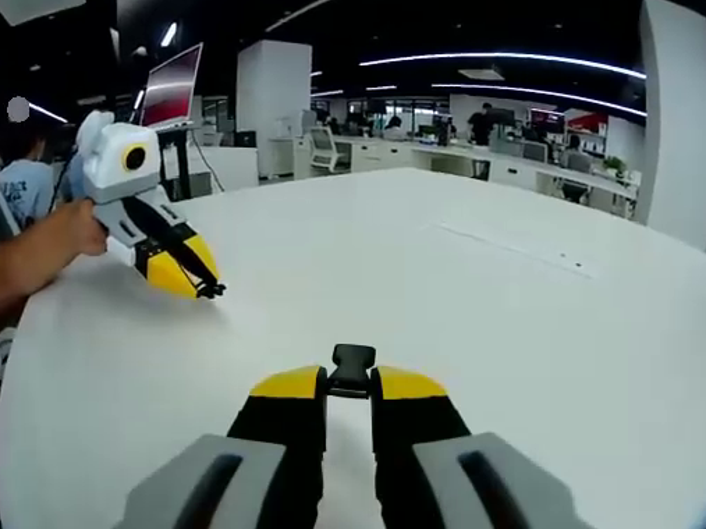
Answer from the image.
What is the depth value of pixel 202,171, in inches?
~73.1in.
What is the depth value of the stand at pixel 184,162, in inches?
~33.2in.
What is the depth value of pixel 151,198, in inches?
~9.3in.
What is the depth value of pixel 305,394, in inches?
~3.5in.
What is the depth value of pixel 443,294, in inches?
~10.6in.
What is the depth value of pixel 263,36, in inches?
~146.2in.
